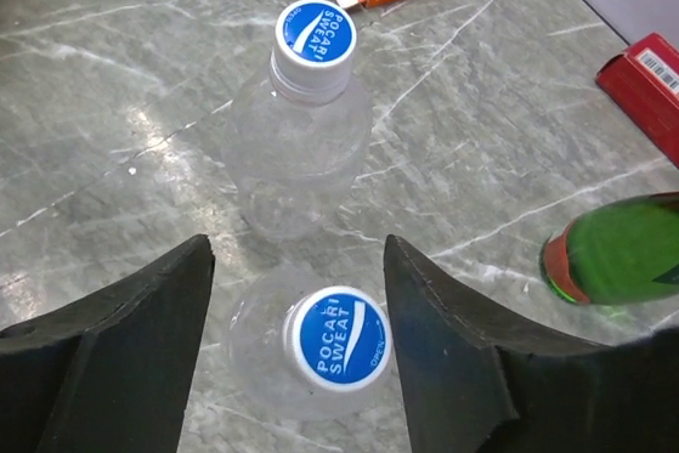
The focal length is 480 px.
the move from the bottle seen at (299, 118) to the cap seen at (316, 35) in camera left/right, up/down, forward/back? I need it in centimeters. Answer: right 0.7, then up 2.5, then back 2.7
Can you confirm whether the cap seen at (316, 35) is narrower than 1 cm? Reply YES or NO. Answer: NO.
